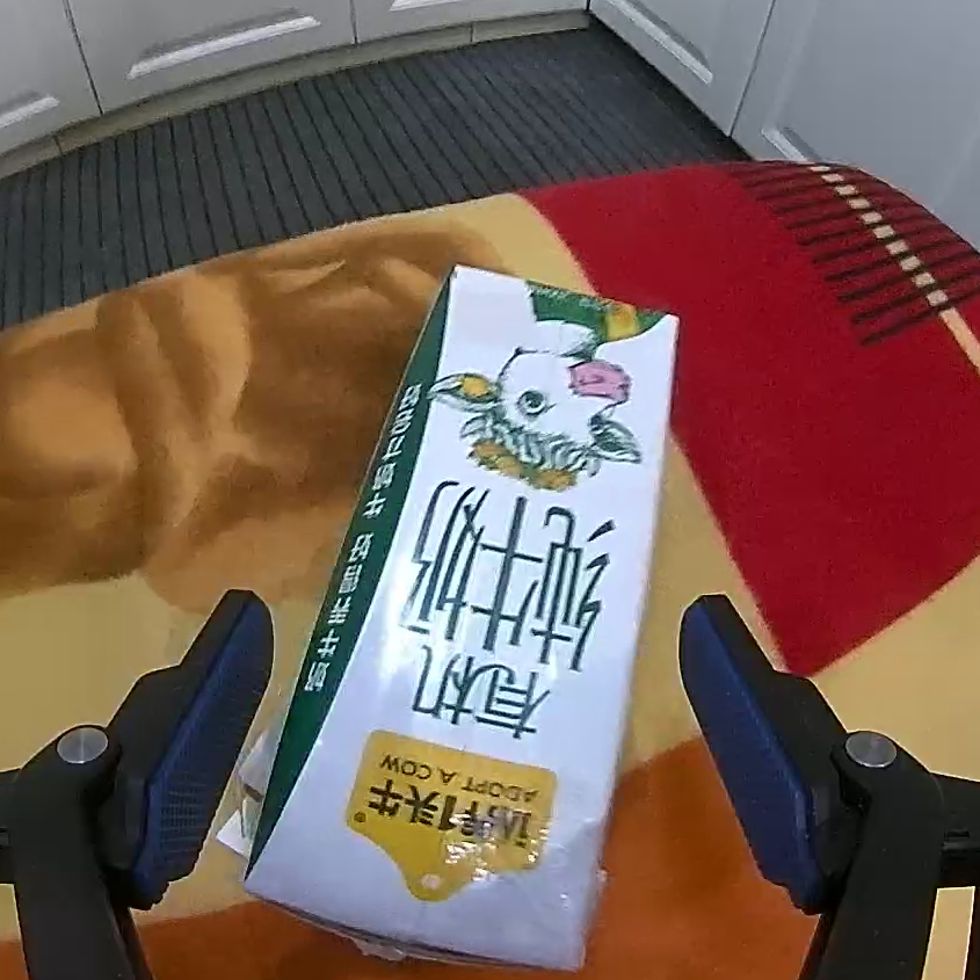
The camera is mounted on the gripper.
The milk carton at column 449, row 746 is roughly 5 centimetres across.
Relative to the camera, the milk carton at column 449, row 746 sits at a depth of 9 centimetres.
